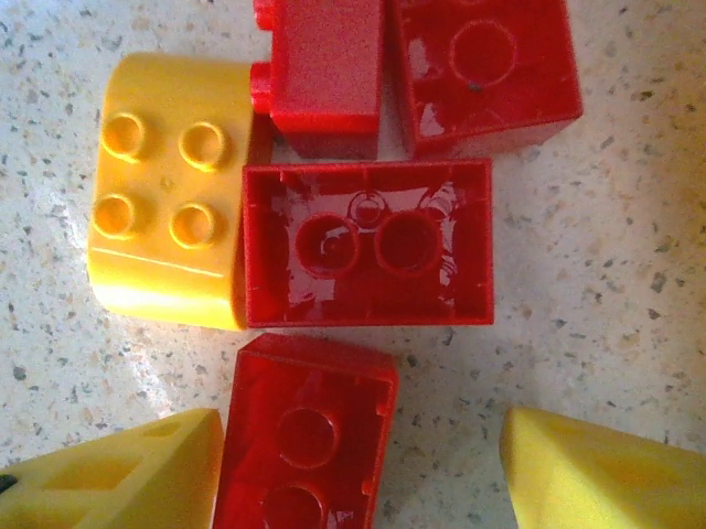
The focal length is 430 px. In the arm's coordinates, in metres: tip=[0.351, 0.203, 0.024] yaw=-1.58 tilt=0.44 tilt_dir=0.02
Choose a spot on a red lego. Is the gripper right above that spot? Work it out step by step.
Red lego: pixel (312, 405)
Where the gripper would land: (361, 429)
Gap right in the picture ≈ -0.009 m
Gap up in the picture ≈ 0.009 m
Picture right, in the arm's axes = (cos(yaw), sin(yaw)) = (cos(-1.58), sin(-1.58)) = (-0.009, -1.000)
Picture up, in the arm's axes = (-sin(yaw), cos(yaw)) = (1.000, -0.009)
Move = gap right × picture right + gap up × picture up = -0.009 × (-0.009, -1.000) + 0.009 × (1.000, -0.009) = (0.009, 0.009) m
Target = tip + move = (0.351, 0.203) + (0.009, 0.009) = (0.360, 0.212) m
Length of the move = √(0.009² + 0.009²) = 0.013 m
Lined up (within 0.02 m)? 0.013 < 0.02, so yes
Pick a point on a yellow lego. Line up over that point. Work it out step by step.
Yellow lego: pixel (180, 135)
Where the gripper would land: (361, 429)
Gap right in the picture ≈ -0.036 m
Gap up in the picture ≈ 0.063 m
Picture right, in the arm's axes = (cos(yaw), sin(yaw)) = (cos(-1.58), sin(-1.58)) = (-0.009, -1.000)
Picture up, in the arm's axes = (-sin(yaw), cos(yaw)) = (1.000, -0.009)
Move = gap right × picture right + gap up × picture up = -0.036 × (-0.009, -1.000) + 0.063 × (1.000, -0.009) = (0.063, 0.035) m
Target = tip + move = (0.351, 0.203) + (0.063, 0.035) = (0.414, 0.238) m
Length of the move = √(0.063² + 0.035²) = 0.072 m
Lined up already (within 0.02 m)? 0.072 ≥ 0.02, so no
